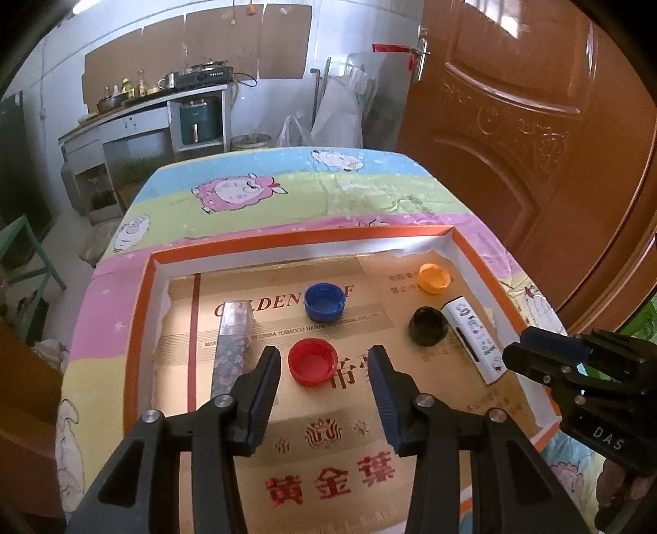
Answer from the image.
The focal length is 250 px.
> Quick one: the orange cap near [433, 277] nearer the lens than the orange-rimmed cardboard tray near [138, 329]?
no
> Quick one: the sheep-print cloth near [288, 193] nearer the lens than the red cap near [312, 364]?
no
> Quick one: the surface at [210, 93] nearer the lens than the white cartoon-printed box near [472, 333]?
no
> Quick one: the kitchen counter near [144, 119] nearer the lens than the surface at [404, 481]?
no
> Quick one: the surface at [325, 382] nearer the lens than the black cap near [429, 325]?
yes
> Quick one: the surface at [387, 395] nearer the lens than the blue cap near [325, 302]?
yes
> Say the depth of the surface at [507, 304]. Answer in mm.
about 185 mm
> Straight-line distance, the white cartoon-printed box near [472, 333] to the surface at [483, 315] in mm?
about 41 mm
